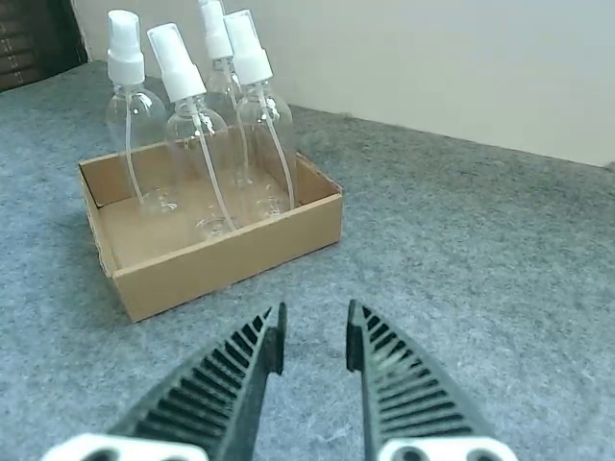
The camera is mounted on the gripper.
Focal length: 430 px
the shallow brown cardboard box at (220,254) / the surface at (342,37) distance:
11.7 inches.
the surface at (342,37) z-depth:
17.8 inches.
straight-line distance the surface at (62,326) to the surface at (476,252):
10.7 inches.
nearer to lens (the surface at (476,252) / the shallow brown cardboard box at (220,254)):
The shallow brown cardboard box at (220,254).
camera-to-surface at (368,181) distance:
15.2 inches.
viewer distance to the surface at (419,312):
10.4 inches.
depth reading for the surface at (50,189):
15.2 inches.
